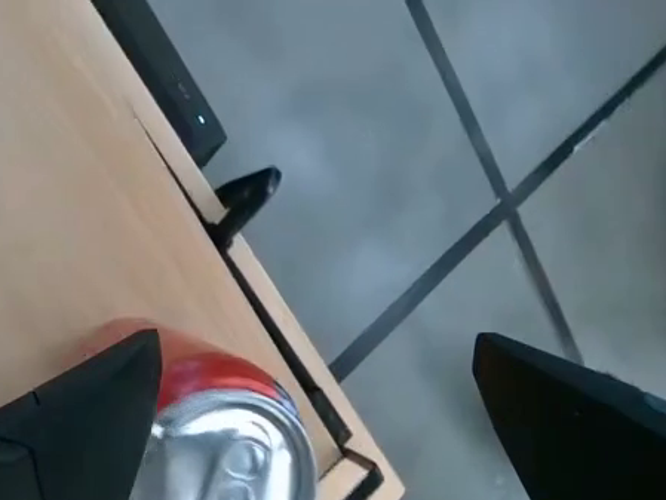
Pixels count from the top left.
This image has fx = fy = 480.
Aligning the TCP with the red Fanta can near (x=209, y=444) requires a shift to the left.
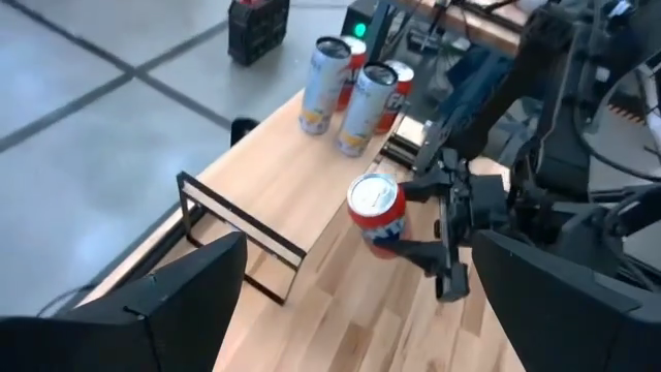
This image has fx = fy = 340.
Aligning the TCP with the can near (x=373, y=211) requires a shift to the right.
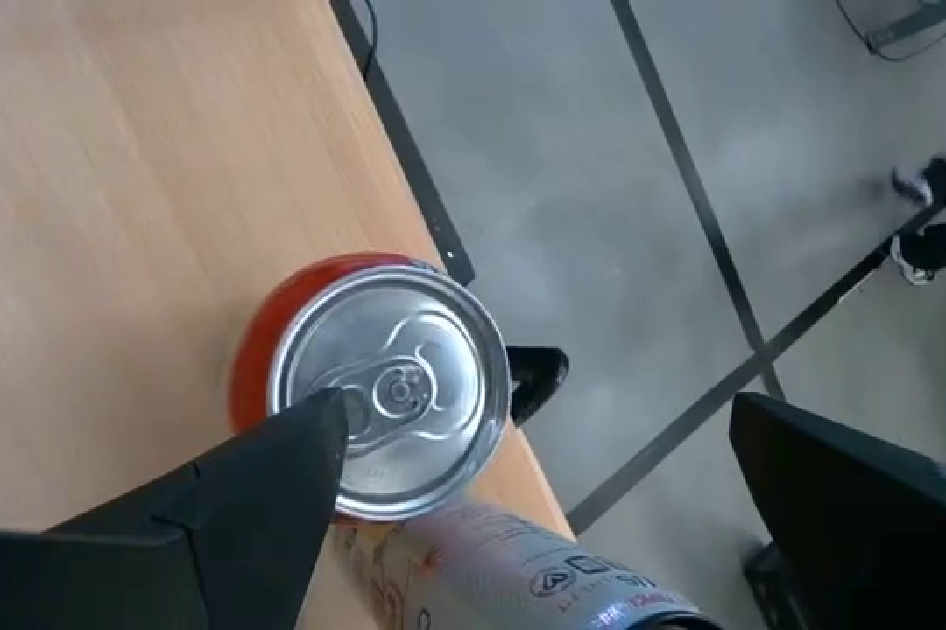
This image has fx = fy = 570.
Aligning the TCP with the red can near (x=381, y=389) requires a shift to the left.
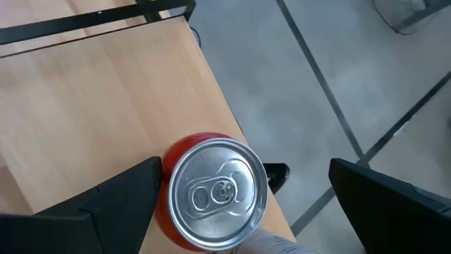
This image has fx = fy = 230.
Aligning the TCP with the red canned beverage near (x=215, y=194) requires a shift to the left.
